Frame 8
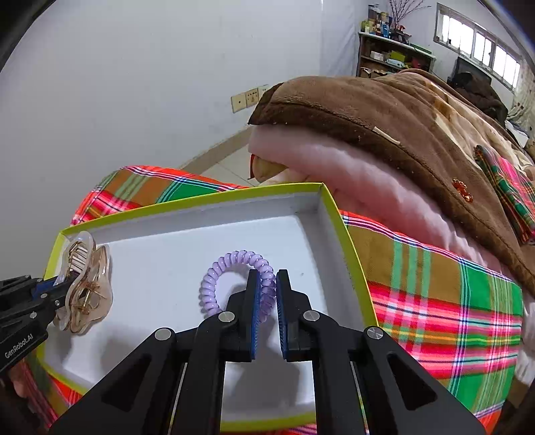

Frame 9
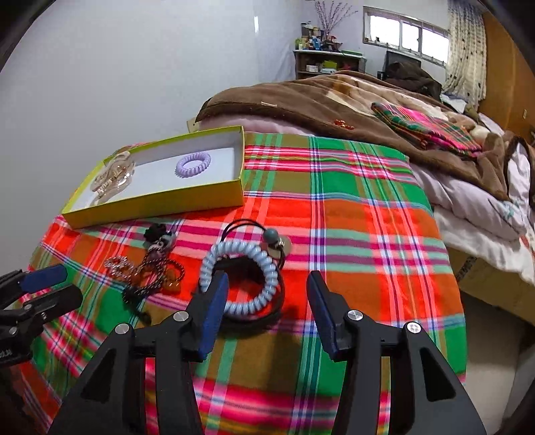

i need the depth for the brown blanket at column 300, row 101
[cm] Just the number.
45.4
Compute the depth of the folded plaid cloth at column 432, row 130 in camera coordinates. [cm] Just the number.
35.5
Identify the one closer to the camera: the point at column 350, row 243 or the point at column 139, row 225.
point at column 350, row 243
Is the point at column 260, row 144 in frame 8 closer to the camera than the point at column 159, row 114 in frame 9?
yes
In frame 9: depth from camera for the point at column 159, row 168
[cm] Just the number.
28.2
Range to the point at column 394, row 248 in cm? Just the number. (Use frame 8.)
14.3
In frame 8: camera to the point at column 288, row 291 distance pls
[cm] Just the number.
9.3
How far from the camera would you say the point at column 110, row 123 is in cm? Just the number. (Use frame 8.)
50.7
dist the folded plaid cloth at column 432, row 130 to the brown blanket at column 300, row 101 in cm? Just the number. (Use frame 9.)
35.4
